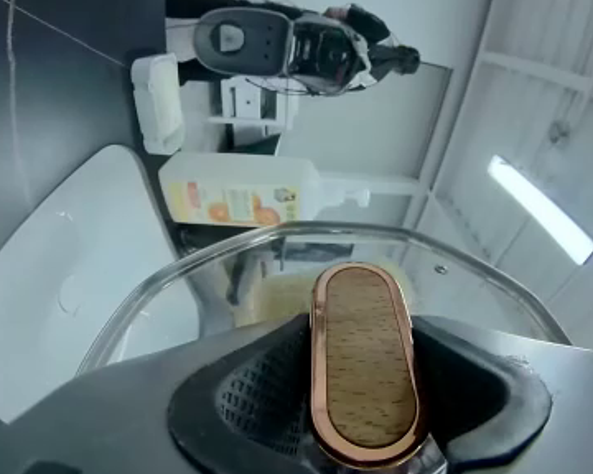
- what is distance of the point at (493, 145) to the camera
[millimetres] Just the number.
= 2027
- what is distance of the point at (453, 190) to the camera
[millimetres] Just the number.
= 2867
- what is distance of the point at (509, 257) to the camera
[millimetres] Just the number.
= 1909
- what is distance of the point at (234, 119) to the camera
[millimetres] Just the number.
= 2223
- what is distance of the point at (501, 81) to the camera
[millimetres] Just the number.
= 1731
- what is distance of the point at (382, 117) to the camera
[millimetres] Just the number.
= 2661
